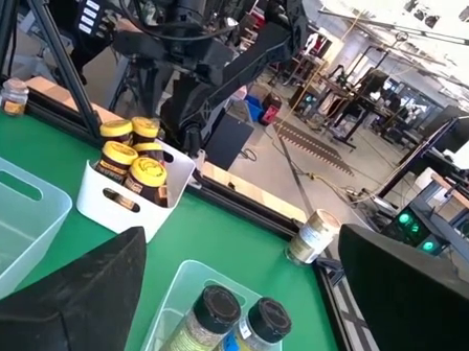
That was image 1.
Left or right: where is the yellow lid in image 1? left
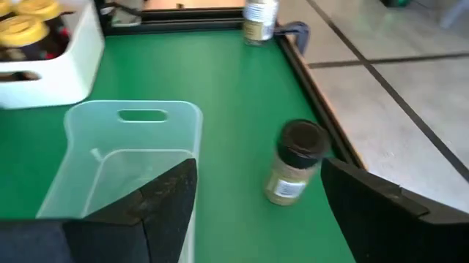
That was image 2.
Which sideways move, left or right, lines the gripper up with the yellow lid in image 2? left
